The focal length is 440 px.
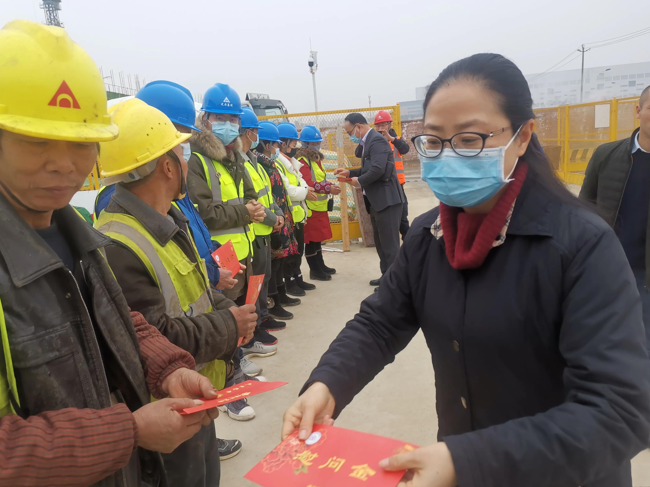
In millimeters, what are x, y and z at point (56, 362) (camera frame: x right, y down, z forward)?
(-699, 311, 1143)

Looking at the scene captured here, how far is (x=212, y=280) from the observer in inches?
110

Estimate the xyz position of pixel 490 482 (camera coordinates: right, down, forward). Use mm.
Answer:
(370, 534, 972)

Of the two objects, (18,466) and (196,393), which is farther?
(196,393)

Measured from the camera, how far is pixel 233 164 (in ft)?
12.9

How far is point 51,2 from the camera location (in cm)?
5100

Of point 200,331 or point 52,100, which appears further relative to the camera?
point 200,331

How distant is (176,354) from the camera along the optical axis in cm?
163

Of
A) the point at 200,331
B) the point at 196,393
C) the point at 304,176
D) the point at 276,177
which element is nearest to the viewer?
the point at 196,393

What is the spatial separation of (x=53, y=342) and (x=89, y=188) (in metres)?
7.64

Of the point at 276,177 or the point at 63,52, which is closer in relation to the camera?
the point at 63,52

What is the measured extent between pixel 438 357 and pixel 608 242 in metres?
0.61

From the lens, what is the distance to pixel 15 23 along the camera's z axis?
3.79 ft

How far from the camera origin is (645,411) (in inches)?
40.4

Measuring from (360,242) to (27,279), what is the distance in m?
8.19

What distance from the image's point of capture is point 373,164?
5.71 meters

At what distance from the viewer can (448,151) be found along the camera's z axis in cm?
141

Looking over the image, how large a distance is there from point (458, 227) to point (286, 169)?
5.03 metres

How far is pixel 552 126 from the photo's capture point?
48.8 feet

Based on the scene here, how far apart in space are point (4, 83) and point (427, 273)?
130 centimetres

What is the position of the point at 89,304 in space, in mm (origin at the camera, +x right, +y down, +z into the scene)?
(-724, 187, 1348)

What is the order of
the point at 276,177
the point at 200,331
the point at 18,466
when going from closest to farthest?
1. the point at 18,466
2. the point at 200,331
3. the point at 276,177

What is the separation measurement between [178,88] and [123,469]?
2.57 m
